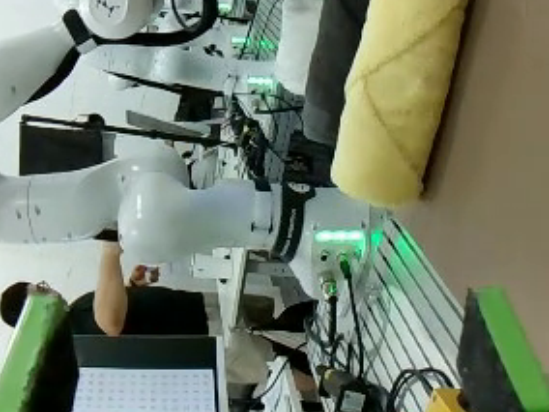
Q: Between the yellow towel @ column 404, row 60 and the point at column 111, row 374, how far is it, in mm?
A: 1135 mm.
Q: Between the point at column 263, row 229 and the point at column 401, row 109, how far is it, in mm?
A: 588 mm.
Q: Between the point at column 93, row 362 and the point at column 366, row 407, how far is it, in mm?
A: 693 mm.
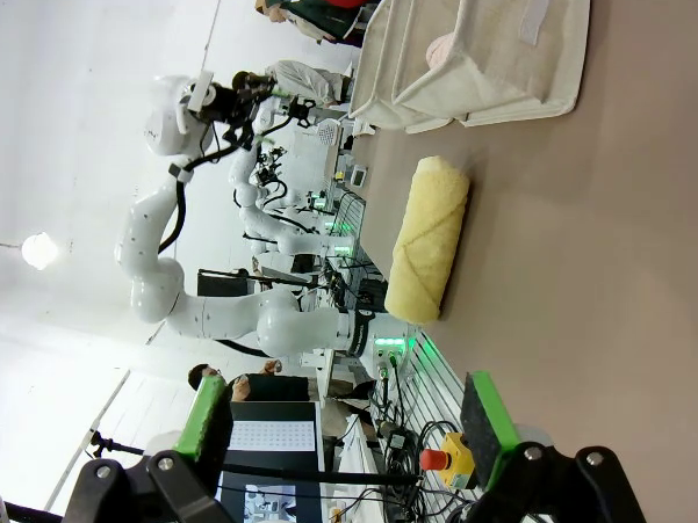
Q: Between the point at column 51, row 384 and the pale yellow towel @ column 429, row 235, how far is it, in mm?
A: 3911 mm.
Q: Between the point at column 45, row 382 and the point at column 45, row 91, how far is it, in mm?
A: 3094 mm.
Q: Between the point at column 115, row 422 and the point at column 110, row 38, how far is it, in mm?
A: 3854 mm.
